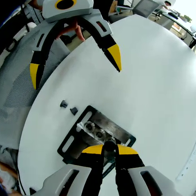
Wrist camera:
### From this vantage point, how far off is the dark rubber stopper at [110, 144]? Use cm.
Measured from the camera, the dark rubber stopper at [110, 144] is 11.3 cm away.

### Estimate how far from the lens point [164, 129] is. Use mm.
From where the picture was taken, point [164, 129] is about 168 mm away.

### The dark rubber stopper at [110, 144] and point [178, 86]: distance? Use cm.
The direct distance between the dark rubber stopper at [110, 144] and point [178, 86] works out to 28.3 cm.

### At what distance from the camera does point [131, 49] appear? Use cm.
Seen from the camera, point [131, 49] lies at a depth of 24.0 cm.

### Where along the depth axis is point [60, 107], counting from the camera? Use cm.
Seen from the camera, point [60, 107] lies at a depth of 21.0 cm.

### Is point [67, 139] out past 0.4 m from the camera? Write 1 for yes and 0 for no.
0

